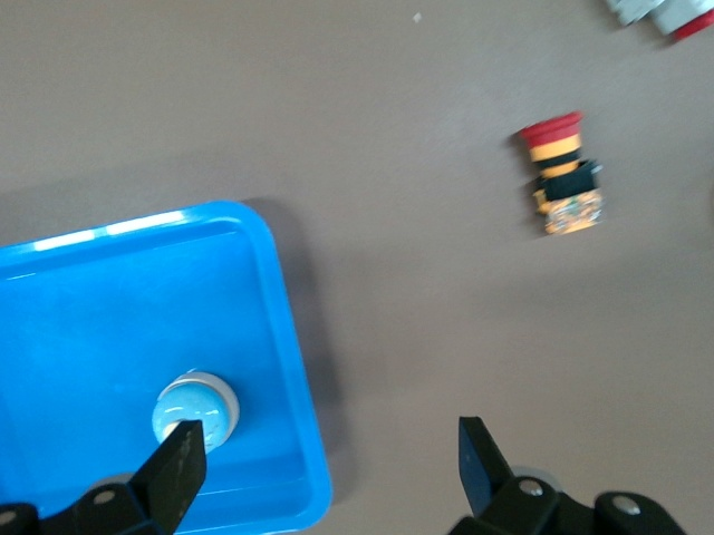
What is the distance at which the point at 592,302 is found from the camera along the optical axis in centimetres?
32.6

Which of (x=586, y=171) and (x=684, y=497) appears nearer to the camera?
(x=586, y=171)

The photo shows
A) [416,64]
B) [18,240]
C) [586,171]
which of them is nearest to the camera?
[586,171]

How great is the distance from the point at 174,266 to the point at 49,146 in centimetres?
13.2

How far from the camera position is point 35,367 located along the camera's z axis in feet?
1.17

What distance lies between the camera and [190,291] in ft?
1.11

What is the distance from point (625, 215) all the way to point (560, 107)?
0.304ft

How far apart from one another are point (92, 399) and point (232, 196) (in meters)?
0.21

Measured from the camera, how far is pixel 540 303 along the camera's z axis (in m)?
0.33

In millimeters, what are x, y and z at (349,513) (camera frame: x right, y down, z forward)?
(-8, 209, 367)

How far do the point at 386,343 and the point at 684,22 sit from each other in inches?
11.56

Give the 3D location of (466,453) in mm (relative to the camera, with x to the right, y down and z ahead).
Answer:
(34, 58, 136)

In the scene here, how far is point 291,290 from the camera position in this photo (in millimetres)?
337

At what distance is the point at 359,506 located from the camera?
36.6 centimetres

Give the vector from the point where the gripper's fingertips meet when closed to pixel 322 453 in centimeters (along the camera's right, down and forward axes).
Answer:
(-1.7, 7.9, 16.0)

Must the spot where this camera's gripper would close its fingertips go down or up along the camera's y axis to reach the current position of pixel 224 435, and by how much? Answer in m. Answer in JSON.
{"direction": "down", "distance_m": 0.070}

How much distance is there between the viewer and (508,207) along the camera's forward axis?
0.32 m

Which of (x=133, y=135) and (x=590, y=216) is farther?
(x=133, y=135)

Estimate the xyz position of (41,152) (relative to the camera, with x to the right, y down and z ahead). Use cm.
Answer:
(-24.5, -9.0, 32.9)

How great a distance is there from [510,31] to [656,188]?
0.15 m

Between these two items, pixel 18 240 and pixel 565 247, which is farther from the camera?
pixel 18 240

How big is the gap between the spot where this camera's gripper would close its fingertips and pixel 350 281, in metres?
0.18

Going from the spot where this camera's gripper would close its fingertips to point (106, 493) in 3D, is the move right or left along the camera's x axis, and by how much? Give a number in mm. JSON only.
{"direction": "left", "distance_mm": 51}

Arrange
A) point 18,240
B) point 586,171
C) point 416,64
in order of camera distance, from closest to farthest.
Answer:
point 586,171, point 416,64, point 18,240

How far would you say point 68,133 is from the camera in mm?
326

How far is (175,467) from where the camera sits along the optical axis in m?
0.12

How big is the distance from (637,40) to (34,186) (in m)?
0.46
